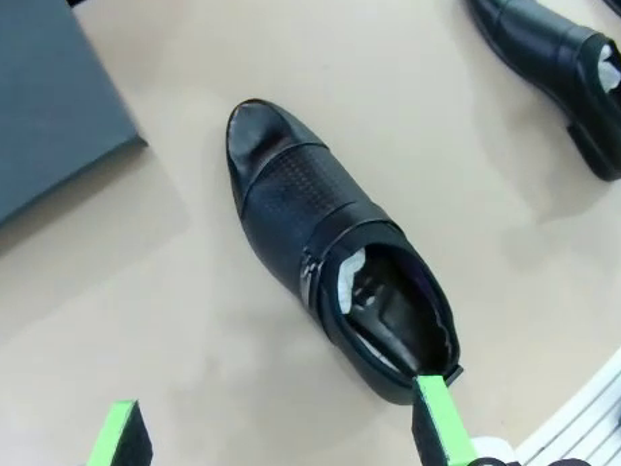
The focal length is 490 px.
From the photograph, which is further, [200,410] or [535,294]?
[535,294]

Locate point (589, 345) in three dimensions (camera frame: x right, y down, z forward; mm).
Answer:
(267, 102, 406)

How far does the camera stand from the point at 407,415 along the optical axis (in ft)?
1.235

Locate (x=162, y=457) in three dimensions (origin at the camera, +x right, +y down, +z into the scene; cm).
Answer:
(-11.7, 17.9, 35.0)

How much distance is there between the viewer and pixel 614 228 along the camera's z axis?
0.437 metres

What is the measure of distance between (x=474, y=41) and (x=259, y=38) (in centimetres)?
22.2

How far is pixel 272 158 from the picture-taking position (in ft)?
1.225

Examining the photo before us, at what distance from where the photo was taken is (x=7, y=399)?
0.345 m

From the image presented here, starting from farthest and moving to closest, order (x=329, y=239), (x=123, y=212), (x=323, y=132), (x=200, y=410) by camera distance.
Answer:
(x=323, y=132), (x=123, y=212), (x=200, y=410), (x=329, y=239)

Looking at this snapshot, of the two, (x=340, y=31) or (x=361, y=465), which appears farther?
(x=340, y=31)

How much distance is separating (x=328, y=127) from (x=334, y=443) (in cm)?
26.9

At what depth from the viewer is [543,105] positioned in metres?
0.459

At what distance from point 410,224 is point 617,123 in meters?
0.219

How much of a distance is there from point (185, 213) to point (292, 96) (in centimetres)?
14.3

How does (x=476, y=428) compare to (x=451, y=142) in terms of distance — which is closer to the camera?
(x=476, y=428)

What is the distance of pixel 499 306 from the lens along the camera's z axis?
1.331 feet

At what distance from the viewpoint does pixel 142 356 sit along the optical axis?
0.367 meters

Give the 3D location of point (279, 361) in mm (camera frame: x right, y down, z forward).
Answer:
(-24, 102, 378)

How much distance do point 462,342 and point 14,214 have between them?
0.377 meters

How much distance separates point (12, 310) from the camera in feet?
1.191

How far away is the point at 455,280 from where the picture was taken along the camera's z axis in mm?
407

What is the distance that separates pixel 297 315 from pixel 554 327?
9.34 inches

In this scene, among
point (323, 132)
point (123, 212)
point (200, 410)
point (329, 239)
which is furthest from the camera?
point (323, 132)
